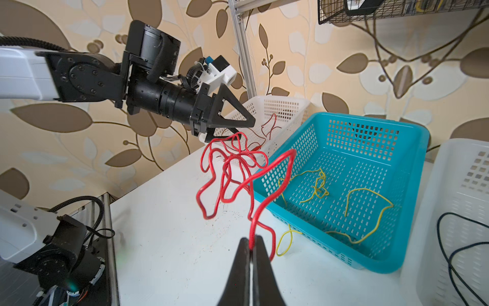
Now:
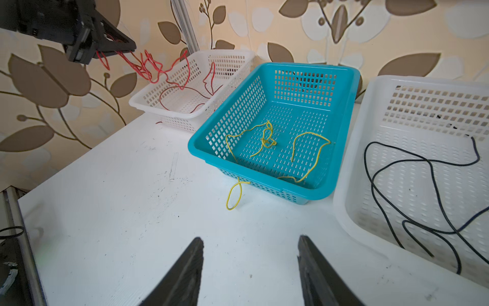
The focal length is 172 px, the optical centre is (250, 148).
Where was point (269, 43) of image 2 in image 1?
[324, 93]
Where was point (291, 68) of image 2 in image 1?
[347, 120]
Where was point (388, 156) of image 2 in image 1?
[471, 232]
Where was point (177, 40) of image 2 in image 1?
[239, 86]
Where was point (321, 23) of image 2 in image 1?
[381, 79]
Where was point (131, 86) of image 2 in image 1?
hidden
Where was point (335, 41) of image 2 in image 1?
[398, 97]
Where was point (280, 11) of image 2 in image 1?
[337, 68]
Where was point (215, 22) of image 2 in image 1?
[273, 73]
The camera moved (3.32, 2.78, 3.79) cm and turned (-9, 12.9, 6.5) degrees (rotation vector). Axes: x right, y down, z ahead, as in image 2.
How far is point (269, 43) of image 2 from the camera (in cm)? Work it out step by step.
Match in image 1: (324, 93)
Lens distortion: small, but non-square pixels can throw off triangulation
Depth: about 56.7 cm
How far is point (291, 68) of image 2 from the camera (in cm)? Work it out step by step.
Match in image 1: (347, 120)
Lens distortion: small, but non-square pixels can throw off triangulation
Depth: about 46.7 cm
